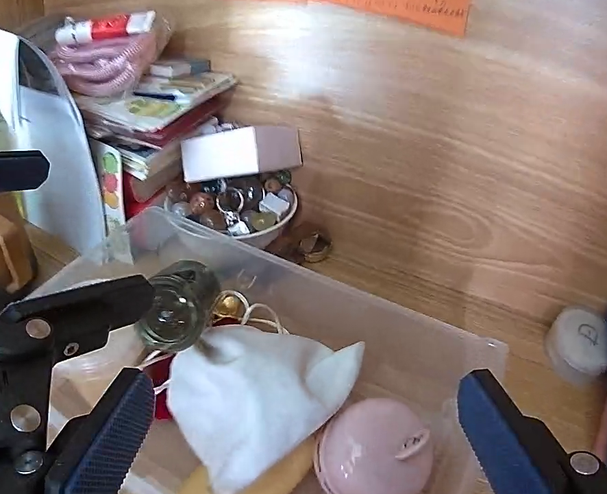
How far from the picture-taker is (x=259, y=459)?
17.2 centimetres

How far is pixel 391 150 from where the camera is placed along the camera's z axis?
0.33 metres

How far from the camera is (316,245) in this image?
0.38m

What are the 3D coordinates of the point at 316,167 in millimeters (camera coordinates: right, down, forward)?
(11, -70, 368)

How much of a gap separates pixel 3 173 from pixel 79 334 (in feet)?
0.34

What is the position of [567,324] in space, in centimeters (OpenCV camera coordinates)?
(22.1, 6.3, 30.0)

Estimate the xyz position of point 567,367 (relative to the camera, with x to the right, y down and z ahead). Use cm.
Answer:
(21.4, 9.5, 28.4)

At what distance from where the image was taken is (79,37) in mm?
300

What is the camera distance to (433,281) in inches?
14.68

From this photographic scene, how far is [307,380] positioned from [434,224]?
197 millimetres

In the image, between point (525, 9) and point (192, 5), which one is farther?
point (192, 5)

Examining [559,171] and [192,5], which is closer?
[559,171]

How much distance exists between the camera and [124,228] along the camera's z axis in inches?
10.93

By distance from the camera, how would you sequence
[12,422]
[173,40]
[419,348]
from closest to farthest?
[12,422]
[419,348]
[173,40]

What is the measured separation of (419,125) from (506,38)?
9.7 cm

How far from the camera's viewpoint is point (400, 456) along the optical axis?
0.18 meters

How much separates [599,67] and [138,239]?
352mm

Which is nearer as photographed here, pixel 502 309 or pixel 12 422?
pixel 12 422

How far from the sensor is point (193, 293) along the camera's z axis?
8.21 inches

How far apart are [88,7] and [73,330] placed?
1.415 feet

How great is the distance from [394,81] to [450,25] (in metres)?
0.06

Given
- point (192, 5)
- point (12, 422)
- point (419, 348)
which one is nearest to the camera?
point (12, 422)

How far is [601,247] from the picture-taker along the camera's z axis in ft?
0.93
